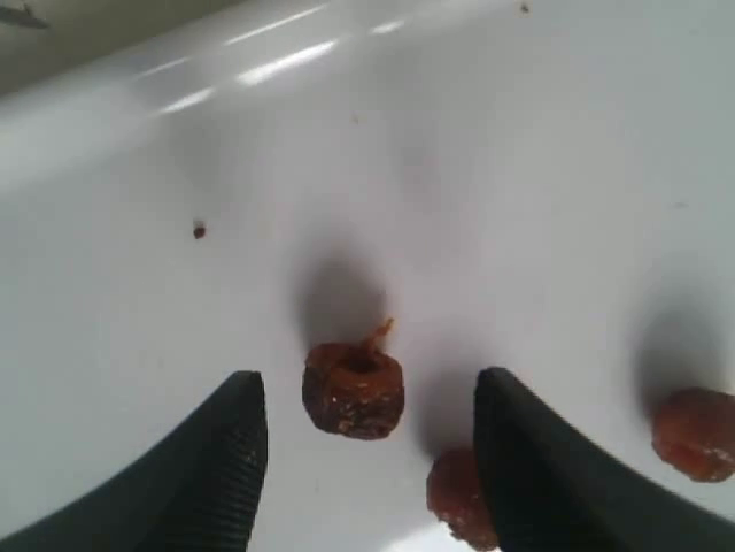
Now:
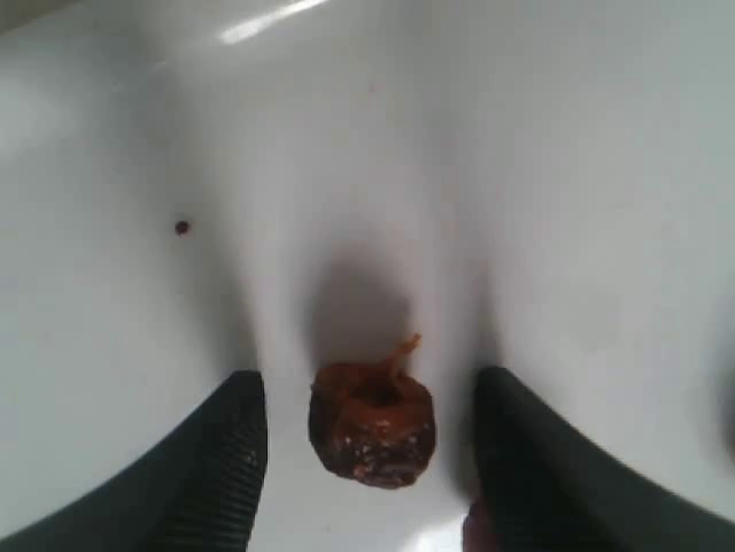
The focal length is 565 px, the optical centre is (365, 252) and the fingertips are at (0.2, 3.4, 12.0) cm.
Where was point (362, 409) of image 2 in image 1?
[346, 375]
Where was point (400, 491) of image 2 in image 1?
[376, 442]
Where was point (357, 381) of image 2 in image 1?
[342, 355]
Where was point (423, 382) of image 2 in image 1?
[395, 357]
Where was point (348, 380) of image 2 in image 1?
[335, 354]
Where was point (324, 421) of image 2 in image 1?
[315, 386]
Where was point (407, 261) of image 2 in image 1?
[383, 258]
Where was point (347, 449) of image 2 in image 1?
[333, 406]
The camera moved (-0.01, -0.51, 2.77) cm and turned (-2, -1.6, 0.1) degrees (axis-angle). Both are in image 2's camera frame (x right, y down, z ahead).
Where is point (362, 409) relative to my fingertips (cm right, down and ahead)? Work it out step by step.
In image 1: (346, 375)
Lens distortion: small
Without the rotation = (346, 375) rotated by (2, 1.6, -0.1) degrees = (362, 354)
Disparity in y = 354 - 409 = -55 px
Pixels from centre = 354 - 252 = 102 px
Depth = (focal length * move down - pixels from centre * move ahead) / disparity = (565 * (-0.51) - 102 * 2.77) / (-55) = (-288.15 - 282.54) / (-55) = -570.69 / (-55) = 10.4 cm
Right of the camera = (x - centre x) * depth / focal length = (362 - 365) * 10.4 / 565 = -0.1 cm
Down from the camera = (y - centre y) * depth / focal length = (409 - 252) * 10.4 / 565 = 2.9 cm
Offset = (right, down, depth) - fingertips = (-0.1, 2.9, 10.4) - (0.2, 3.4, 12.0) = (-0.3, -0.5, -1.6) cm
If I closed now, would that point be between the fingertips? maybe
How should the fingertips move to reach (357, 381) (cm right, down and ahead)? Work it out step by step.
In image 1: (342, 355)
Lens distortion: small
Without the rotation = (342, 355) rotated by (2, 1.6, -0.1) degrees = (358, 335)
Disparity in y = 335 - 381 = -46 px
Pixels from centre = 335 - 252 = 83 px
Depth = (focal length * move down - pixels from centre * move ahead) / disparity = (565 * (-0.51) - 83 * 2.77) / (-46) = (-288.15 - 229.91) / (-46) = -518.06 / (-46) = 11.3 cm
Right of the camera = (x - centre x) * depth / focal length = (357 - 365) * 11.3 / 565 = -0.2 cm
Down from the camera = (y - centre y) * depth / focal length = (381 - 252) * 11.3 / 565 = 2.6 cm
Offset = (right, down, depth) - fingertips = (-0.2, 2.6, 11.3) - (0.2, 3.4, 12.0) = (-0.4, -0.8, -0.7) cm
If I closed now, would that point be between the fingertips? yes
